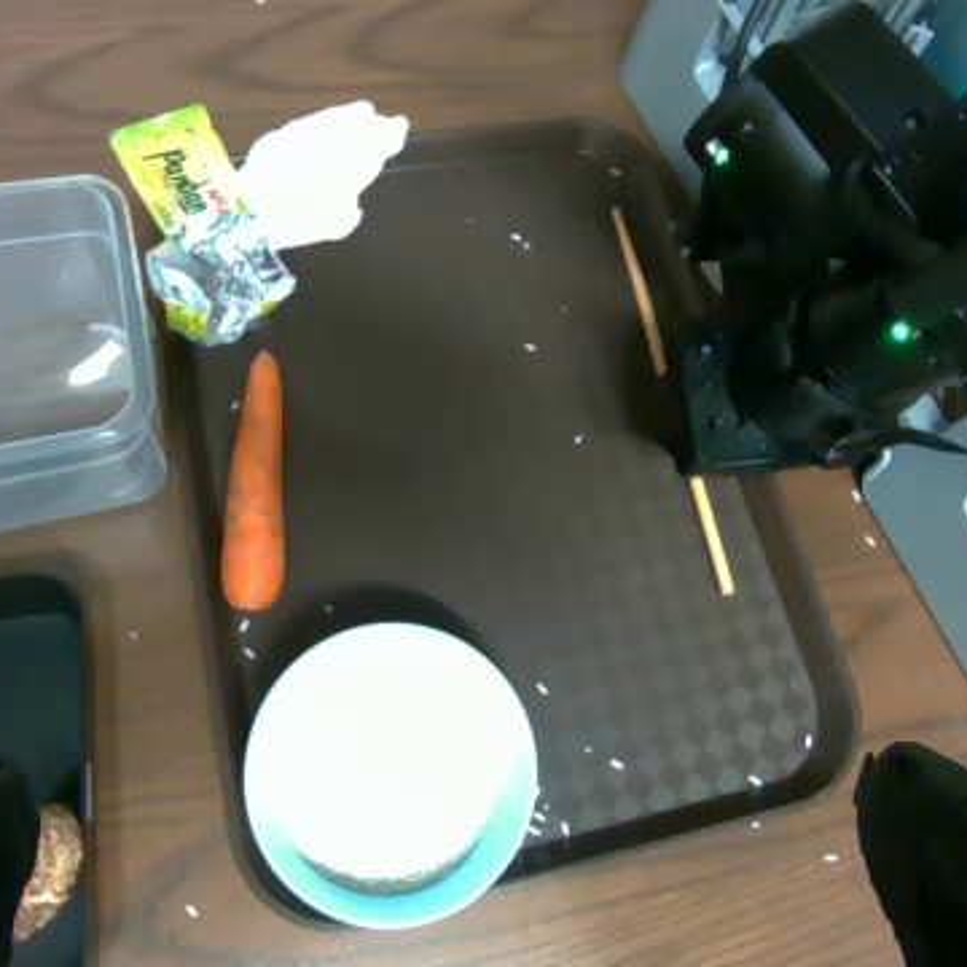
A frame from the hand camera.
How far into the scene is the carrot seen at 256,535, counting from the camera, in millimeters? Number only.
407
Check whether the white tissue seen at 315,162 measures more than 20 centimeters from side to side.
no
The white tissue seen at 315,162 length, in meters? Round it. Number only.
0.10
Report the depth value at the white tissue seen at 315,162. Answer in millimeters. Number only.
490
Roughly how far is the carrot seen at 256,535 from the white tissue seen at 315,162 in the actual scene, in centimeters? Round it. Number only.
22
